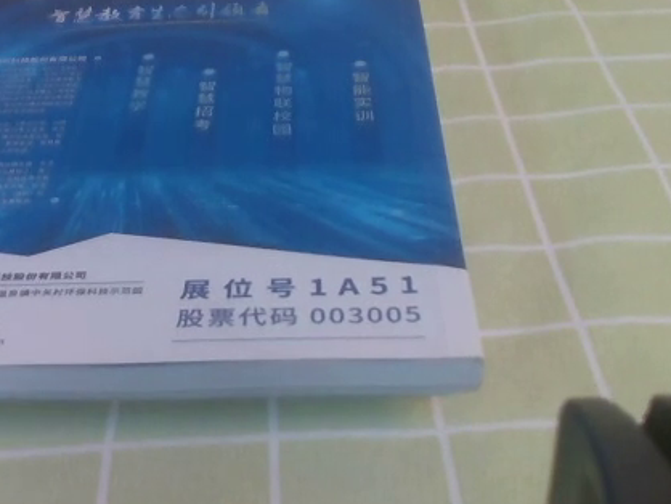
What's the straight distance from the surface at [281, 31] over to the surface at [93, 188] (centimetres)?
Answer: 10.9 cm
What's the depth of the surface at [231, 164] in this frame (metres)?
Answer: 0.318 m
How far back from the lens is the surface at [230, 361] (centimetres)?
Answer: 25.6 cm
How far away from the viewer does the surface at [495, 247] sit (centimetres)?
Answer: 32.9 cm
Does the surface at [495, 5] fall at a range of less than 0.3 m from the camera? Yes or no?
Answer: No
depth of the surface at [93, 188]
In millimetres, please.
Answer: 311 mm
